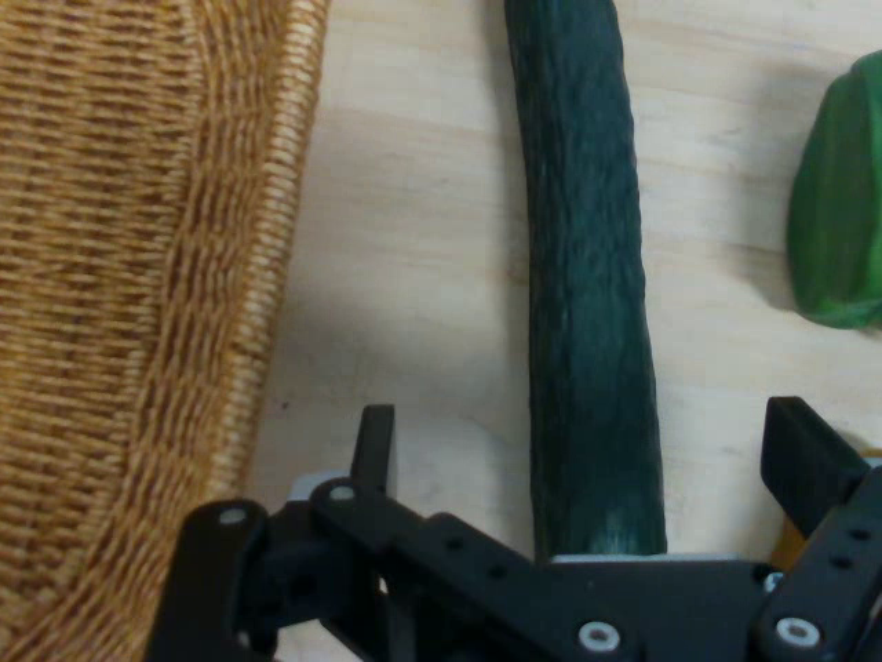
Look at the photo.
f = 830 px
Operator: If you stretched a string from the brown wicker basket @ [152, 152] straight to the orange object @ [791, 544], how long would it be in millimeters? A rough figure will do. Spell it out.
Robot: Two hundred thirty-one millimetres.
